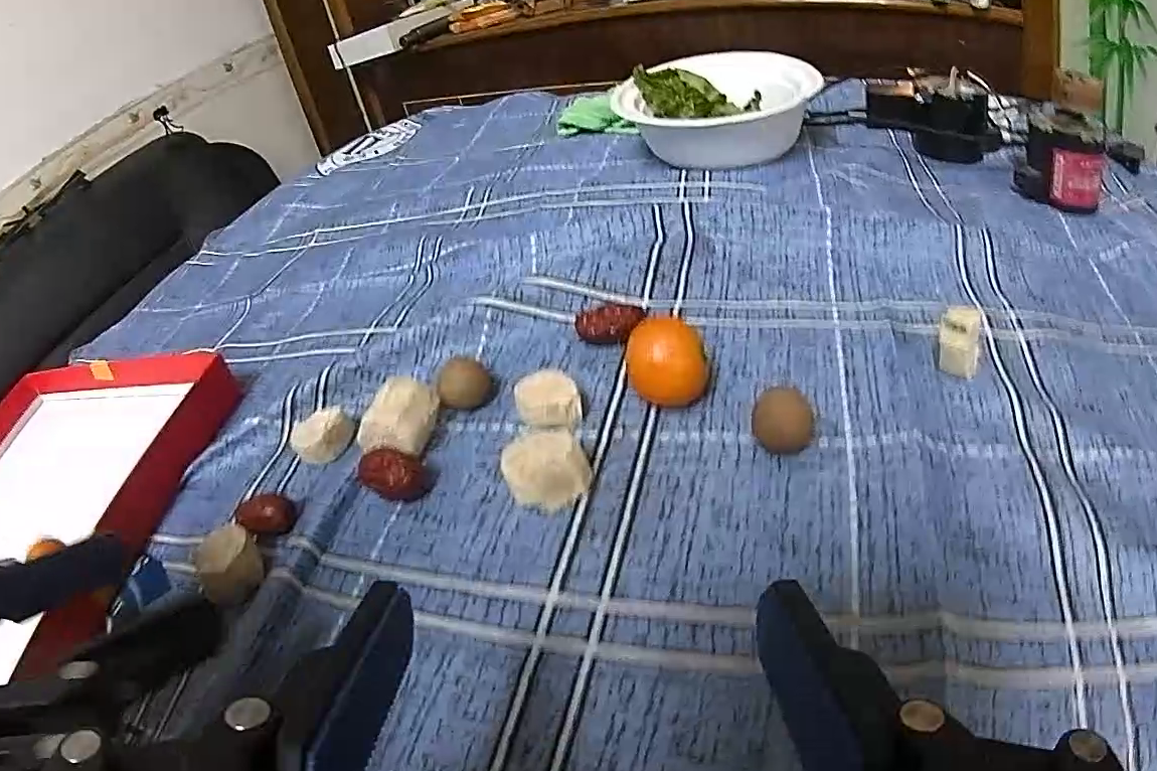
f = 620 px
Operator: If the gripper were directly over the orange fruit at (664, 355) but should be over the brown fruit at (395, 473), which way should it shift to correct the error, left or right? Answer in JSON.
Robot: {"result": "left"}
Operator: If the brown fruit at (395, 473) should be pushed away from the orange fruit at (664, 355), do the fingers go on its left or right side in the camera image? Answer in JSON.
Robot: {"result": "right"}
